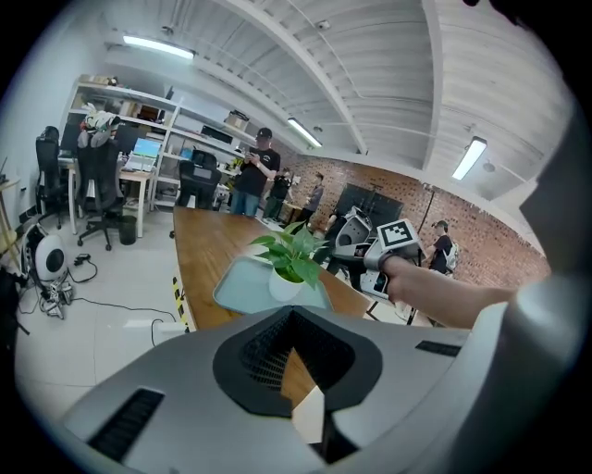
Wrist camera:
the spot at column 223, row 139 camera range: 344 cm
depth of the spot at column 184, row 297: 89 cm
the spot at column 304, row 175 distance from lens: 439 cm
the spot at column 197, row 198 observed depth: 141 cm
